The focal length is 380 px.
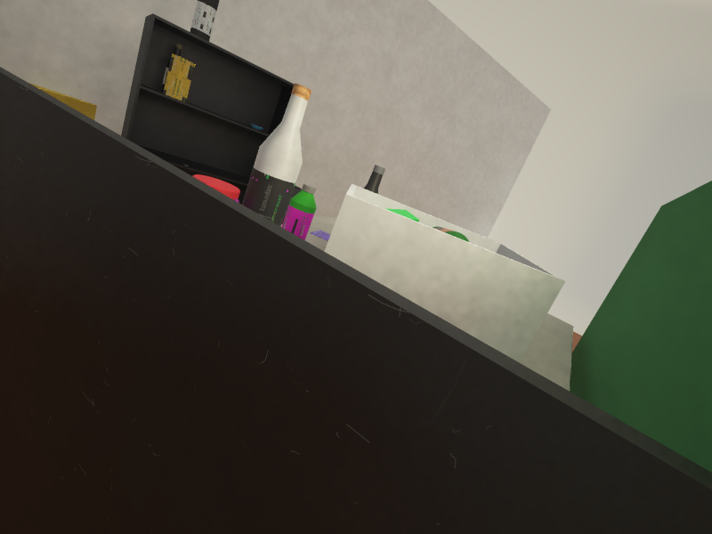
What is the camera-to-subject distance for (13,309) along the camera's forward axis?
0.482 metres

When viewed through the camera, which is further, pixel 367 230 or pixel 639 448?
pixel 367 230

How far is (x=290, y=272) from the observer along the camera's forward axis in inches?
9.84

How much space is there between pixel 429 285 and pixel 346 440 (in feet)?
1.459

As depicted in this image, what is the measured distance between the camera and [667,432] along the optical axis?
1.107ft

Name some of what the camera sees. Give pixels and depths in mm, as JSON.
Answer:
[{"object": "bottle", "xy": [301, 212], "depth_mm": 838}]

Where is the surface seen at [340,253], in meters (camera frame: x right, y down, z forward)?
(-0.026, -0.023, 0.639)

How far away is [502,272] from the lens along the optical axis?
2.107 ft

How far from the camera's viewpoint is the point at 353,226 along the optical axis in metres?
0.626

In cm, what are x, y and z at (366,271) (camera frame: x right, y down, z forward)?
(1.7, 0.8, 64.7)

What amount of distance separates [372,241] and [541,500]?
1.584ft

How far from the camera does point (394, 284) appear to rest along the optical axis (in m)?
0.652

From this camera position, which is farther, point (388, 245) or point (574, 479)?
point (388, 245)

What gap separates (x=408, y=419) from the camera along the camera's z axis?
21.2 cm

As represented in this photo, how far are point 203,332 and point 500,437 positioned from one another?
0.223 meters

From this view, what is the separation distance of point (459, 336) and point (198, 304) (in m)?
0.203

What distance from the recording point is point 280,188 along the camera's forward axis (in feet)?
2.100

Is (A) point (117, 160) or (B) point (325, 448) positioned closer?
(B) point (325, 448)
